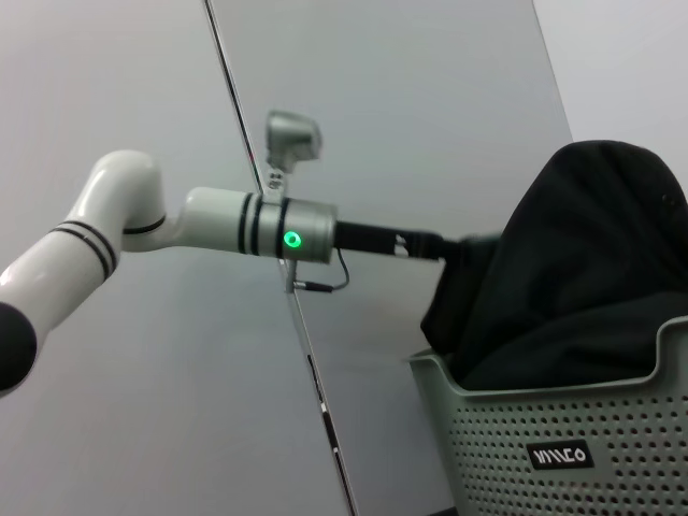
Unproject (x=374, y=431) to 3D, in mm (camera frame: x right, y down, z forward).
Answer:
(26, 193, 732)

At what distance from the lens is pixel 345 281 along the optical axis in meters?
0.743

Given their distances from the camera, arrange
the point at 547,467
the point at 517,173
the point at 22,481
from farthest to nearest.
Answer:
1. the point at 517,173
2. the point at 22,481
3. the point at 547,467

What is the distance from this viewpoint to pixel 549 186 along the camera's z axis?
0.516m

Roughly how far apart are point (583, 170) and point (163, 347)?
1.516 ft

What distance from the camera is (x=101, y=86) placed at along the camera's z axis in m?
0.720

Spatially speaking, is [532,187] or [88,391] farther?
[88,391]

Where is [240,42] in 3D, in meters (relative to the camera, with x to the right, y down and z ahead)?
(-0.125, -0.245, 0.739)

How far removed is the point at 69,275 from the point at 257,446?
342 millimetres

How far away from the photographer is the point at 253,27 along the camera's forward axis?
0.741 m

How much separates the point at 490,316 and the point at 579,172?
0.133 meters

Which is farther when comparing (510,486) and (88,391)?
(88,391)

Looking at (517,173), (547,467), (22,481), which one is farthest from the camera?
(517,173)

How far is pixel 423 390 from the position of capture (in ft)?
1.982

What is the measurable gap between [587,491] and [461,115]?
459 millimetres

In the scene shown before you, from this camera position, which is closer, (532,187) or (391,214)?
(532,187)

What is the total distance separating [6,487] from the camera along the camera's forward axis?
0.676m

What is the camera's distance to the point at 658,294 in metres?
0.479

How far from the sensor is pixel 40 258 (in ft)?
1.441

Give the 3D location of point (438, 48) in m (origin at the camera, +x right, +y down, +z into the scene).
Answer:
(0.104, -0.252, 0.782)

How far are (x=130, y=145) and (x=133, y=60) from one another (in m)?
0.094

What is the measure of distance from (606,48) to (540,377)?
44.7cm

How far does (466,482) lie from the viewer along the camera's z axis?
586 millimetres
